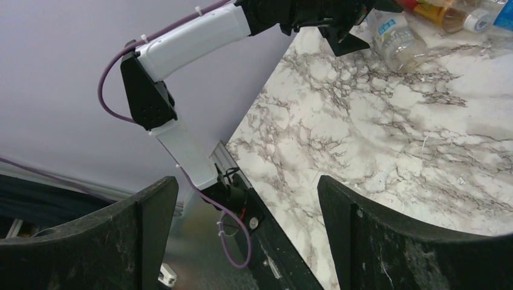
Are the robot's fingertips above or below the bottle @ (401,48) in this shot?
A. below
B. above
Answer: A. below
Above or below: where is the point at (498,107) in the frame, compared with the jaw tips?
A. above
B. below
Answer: A. above
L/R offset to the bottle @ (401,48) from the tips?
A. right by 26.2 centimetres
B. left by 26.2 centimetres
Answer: A. right by 26.2 centimetres
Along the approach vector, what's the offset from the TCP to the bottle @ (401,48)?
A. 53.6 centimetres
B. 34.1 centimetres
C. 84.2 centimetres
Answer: B. 34.1 centimetres
